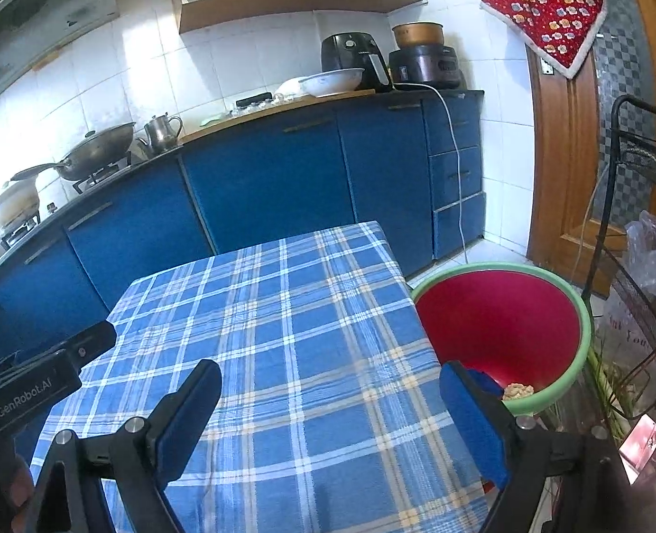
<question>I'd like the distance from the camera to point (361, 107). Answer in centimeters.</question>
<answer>82.8 cm</answer>
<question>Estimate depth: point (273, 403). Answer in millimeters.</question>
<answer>252 mm</answer>
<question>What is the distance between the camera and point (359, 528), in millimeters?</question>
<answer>138 mm</answer>
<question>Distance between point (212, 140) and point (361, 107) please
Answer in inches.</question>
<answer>18.4 in</answer>
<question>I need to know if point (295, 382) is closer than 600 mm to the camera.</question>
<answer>yes</answer>
